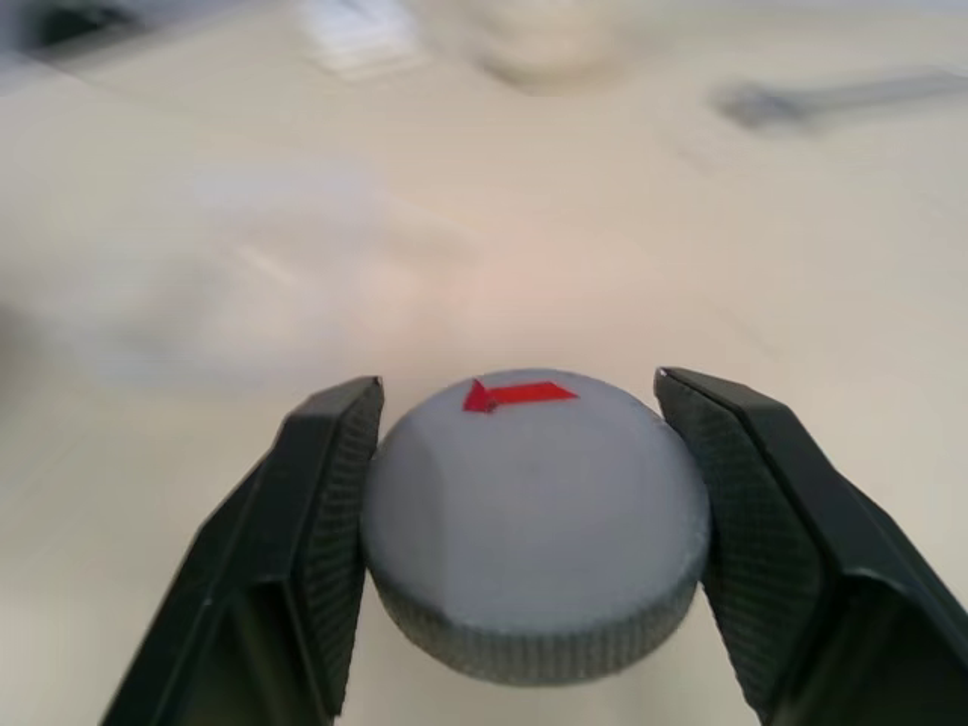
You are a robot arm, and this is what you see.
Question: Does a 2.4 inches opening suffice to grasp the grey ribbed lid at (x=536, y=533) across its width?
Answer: Yes

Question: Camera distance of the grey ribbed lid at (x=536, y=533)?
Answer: 3 inches

